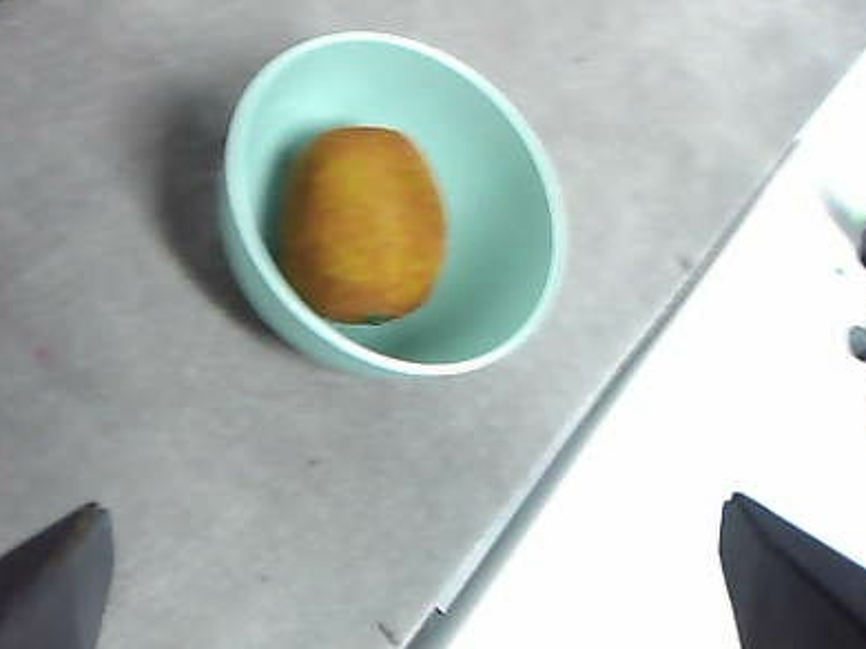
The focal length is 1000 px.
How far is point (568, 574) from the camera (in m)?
0.37
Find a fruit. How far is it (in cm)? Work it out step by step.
Position in the image: (359, 224)
Edges: (362, 127), (362, 322)
Span in pixels = 322 − 127 = 195 px
Physical span ≈ 6.7 cm
Depth = focal length × physical span ÷ span in pixels = 1000 × 6.7 ÷ 195 = 34.4 cm
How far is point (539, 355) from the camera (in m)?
0.40
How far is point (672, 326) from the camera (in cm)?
43.5
